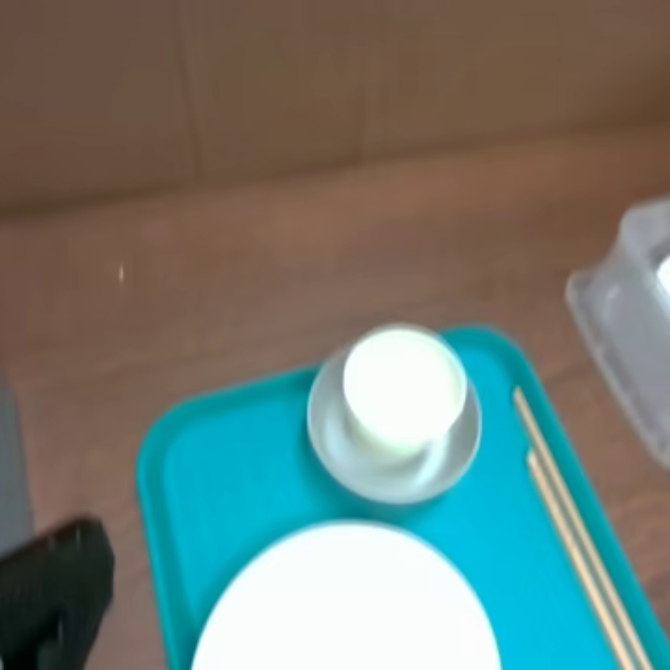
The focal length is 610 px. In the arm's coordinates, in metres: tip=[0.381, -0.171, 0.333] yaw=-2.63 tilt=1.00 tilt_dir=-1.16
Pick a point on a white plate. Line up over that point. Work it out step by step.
White plate: pixel (350, 598)
Spot straight below the gripper: (312, 657)
Error right in the image ≈ 0.021 m
Error up in the image ≈ 0.035 m
Image right, in the arm's axes = (cos(yaw), sin(yaw)) = (cos(-2.63), sin(-2.63)) = (-0.872, -0.490)
Image up, in the arm's axes = (-sin(yaw), cos(yaw)) = (0.490, -0.872)
Move = error right × image right + error up × image up = 0.021 × (-0.872, -0.490) + 0.035 × (0.490, -0.872) = (-0.001, -0.041) m
Target = tip + move = (0.381, -0.171) + (-0.001, -0.041) = (0.380, -0.212) m
Distance to move = √((-0.001)² + (-0.041)²) = 0.041 m
Lined up already (within 0.02 m)? 0.041 ≥ 0.02, so no
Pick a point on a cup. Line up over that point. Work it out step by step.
Cup: pixel (404, 388)
Spot straight below the gripper: (312, 657)
Error right in the image ≈ 0.040 m
Error up in the image ≈ 0.147 m
Image right, in the arm's axes = (cos(yaw), sin(yaw)) = (cos(-2.63), sin(-2.63)) = (-0.872, -0.490)
Image up, in the arm's axes = (-sin(yaw), cos(yaw)) = (0.490, -0.872)
Move = error right × image right + error up × image up = 0.040 × (-0.872, -0.490) + 0.147 × (0.490, -0.872) = (0.037, -0.148) m
Target = tip + move = (0.381, -0.171) + (0.037, -0.148) = (0.418, -0.319) m
Distance to move = √(0.037² + (-0.148)²) = 0.153 m
Lined up already (within 0.02 m)? 0.153 ≥ 0.02, so no
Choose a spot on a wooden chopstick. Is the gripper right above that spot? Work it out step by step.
Wooden chopstick: pixel (548, 481)
Spot straight below the gripper: (312, 657)
Error right in the image ≈ 0.166 m
Error up in the image ≈ 0.121 m
Image right, in the arm's axes = (cos(yaw), sin(yaw)) = (cos(-2.63), sin(-2.63)) = (-0.872, -0.490)
Image up, in the arm's axes = (-sin(yaw), cos(yaw)) = (0.490, -0.872)
Move = error right × image right + error up × image up = 0.166 × (-0.872, -0.490) + 0.121 × (0.490, -0.872) = (-0.085, -0.187) m
Target = tip + move = (0.381, -0.171) + (-0.085, -0.187) = (0.296, -0.358) m
Distance to move = √((-0.085)² + (-0.187)²) = 0.205 m
Lined up (within 0.02 m)? 0.205 ≥ 0.02, so no
